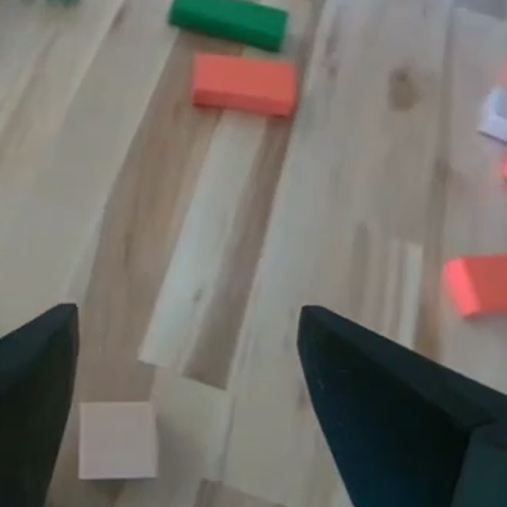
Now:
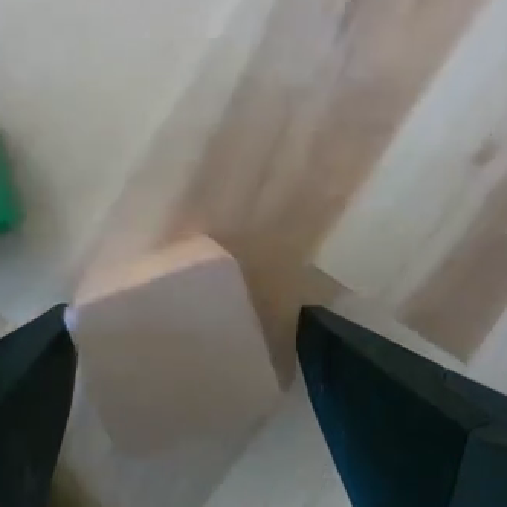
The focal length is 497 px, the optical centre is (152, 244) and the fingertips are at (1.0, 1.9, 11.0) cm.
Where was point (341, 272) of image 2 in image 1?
[152, 359]
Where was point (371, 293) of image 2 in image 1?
[169, 366]
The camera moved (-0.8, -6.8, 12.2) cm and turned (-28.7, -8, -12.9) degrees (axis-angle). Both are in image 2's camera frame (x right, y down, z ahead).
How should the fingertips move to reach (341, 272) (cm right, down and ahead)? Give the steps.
Match in image 1: (152, 359)
Lens distortion: small
Corrected for the turn = (152, 359) rotated by (28.7, 8, 12.9) degrees = (226, 111)
Disparity in y = 111 - 272 = -161 px
Pixels from centre = 111 - 244 = -133 px
Depth = (focal length * move down - pixels from centre * move ahead) / disparity = (497 * (-6.8) - (-133) * 12.2) / (-161) = (-3379.6 - (-1622.6)) / (-161) = -1757 / (-161) = 10.9 cm
Right of the camera = (x - centre x) * depth / focal length = (341 - 152) * 10.9 / 497 = 4.1 cm
Down from the camera = (y - centre y) * depth / focal length = (272 - 244) * 10.9 / 497 = 0.6 cm
Offset = (right, down, depth) - fingertips = (4.1, 0.6, 10.9) - (1.0, 1.9, 11.0) = (3.1, -1.3, -0.1) cm
Between the fingers? maybe
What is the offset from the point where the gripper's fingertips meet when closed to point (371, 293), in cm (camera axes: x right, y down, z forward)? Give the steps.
Match in image 1: (169, 366)
Lens distortion: small
Corrected for the turn = (169, 366) rotated by (28.7, 8, 12.9) degrees = (241, 122)
Disparity in y = 122 - 293 = -171 px
Pixels from centre = 122 - 244 = -122 px
Depth = (focal length * move down - pixels from centre * move ahead) / disparity = (497 * (-6.8) - (-122) * 12.2) / (-171) = (-3379.6 - (-1488.4)) / (-171) = -1891.2 / (-171) = 11.1 cm
Right of the camera = (x - centre x) * depth / focal length = (371 - 152) * 11.1 / 497 = 4.9 cm
Down from the camera = (y - centre y) * depth / focal length = (293 - 244) * 11.1 / 497 = 1.1 cm
Offset = (right, down, depth) - fingertips = (4.9, 1.1, 11.1) - (1.0, 1.9, 11.0) = (3.9, -0.8, 0.1) cm
Between the fingers? maybe
